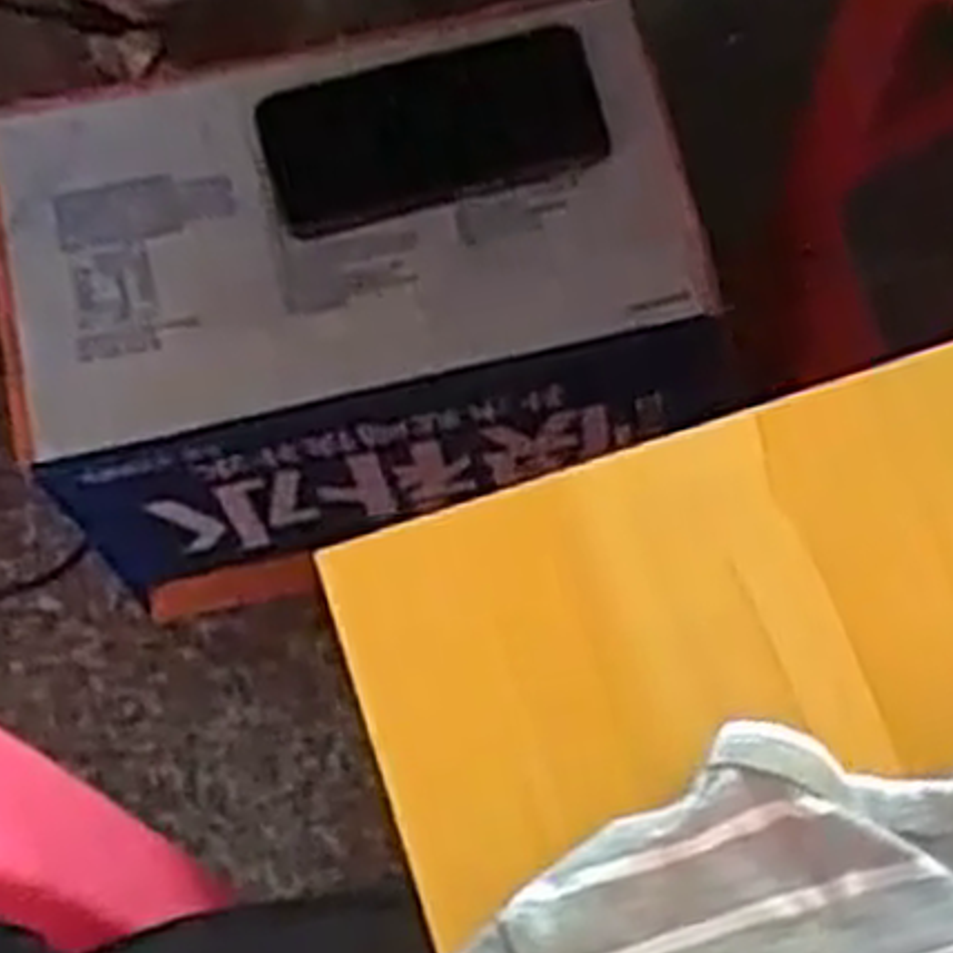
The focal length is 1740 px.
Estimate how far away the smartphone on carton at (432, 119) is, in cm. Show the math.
Endpoints: (268, 171), (595, 88)
Actual size ≈ 16.5 cm
Size in pixels = √((595 − 268)² + (171 − 88)²) = 337 px
Distance = focal length × actual size ÷ size in pixels = 1740 × 16.5 ÷ 337 = 85.2 cm
